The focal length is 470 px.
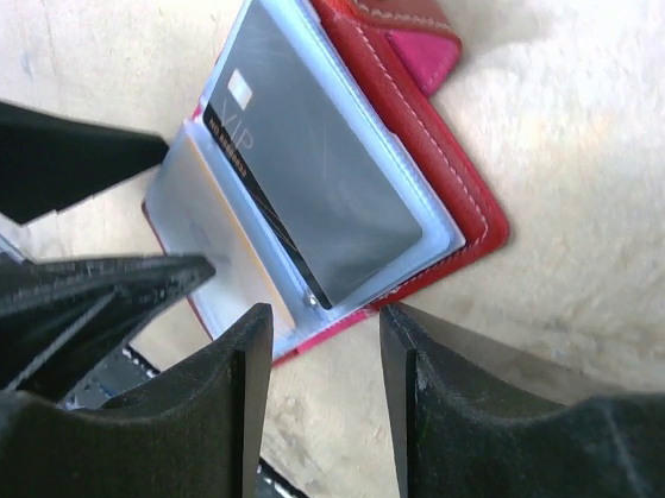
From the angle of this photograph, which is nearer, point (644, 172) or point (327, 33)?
point (644, 172)

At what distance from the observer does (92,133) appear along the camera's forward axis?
185mm

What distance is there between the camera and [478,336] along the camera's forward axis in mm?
132

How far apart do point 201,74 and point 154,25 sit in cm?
3.6

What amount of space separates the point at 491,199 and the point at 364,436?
10.9 centimetres

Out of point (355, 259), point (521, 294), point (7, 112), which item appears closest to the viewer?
point (521, 294)

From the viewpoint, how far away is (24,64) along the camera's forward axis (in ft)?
1.00

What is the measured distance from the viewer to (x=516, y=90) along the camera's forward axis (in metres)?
0.11

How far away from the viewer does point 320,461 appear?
0.20 m

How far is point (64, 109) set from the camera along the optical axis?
0.927 ft

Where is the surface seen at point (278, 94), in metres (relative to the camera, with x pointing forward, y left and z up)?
(0.141, 0.016, 0.046)

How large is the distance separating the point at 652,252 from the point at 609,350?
0.084 feet

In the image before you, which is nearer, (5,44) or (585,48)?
(585,48)

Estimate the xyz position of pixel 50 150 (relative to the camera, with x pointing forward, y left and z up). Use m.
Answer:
(0.182, 0.110, 0.039)

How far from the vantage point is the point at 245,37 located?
144 mm

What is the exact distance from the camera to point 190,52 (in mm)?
183

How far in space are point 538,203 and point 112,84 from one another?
0.21 m

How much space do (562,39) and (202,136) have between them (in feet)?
0.40

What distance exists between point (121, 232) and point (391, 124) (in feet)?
0.70

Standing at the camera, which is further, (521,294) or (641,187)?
(521,294)

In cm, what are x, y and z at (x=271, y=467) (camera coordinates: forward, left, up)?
(23.6, 3.1, -11.3)

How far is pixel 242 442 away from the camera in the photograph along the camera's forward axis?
9.1cm

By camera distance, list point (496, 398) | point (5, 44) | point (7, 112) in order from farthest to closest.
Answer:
point (5, 44) → point (7, 112) → point (496, 398)
